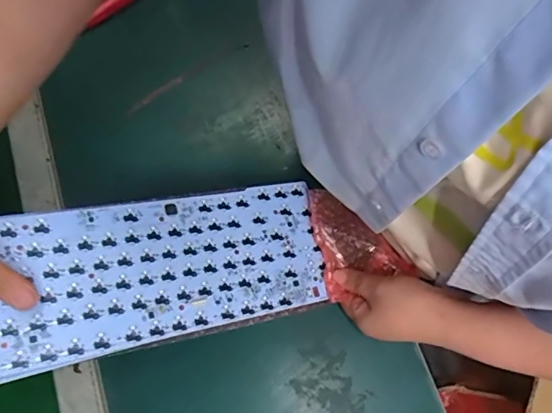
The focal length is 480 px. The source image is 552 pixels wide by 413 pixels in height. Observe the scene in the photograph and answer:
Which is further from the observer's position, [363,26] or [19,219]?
[19,219]

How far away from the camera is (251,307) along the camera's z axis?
427 millimetres

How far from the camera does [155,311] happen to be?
15.52 inches

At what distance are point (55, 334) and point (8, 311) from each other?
0.038 m

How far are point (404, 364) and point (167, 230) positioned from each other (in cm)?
25.6

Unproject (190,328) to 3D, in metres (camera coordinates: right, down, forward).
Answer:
(-0.072, 0.102, 0.400)

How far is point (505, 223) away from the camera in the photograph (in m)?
0.228

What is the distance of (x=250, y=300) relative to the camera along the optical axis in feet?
1.408

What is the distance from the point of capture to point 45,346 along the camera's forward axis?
35.2 cm

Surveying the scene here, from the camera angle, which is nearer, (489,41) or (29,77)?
(489,41)

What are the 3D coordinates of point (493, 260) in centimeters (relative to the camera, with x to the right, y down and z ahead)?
(11.8, 2.9, 26.5)

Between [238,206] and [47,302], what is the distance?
186 mm

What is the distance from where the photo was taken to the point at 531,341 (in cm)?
35.3

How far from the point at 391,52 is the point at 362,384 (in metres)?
0.344

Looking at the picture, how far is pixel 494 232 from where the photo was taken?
0.241 m

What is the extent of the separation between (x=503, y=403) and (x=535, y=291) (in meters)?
0.624

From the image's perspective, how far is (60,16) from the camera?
12.24 inches

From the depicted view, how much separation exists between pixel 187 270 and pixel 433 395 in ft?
0.844

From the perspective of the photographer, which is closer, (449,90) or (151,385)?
(449,90)

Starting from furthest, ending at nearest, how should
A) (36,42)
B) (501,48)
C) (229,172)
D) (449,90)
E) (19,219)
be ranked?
(229,172) > (19,219) > (36,42) > (449,90) > (501,48)

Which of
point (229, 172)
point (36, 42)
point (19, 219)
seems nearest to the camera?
point (36, 42)

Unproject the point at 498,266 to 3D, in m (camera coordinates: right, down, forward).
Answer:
(0.121, 0.033, 0.265)

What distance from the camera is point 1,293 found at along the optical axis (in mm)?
333
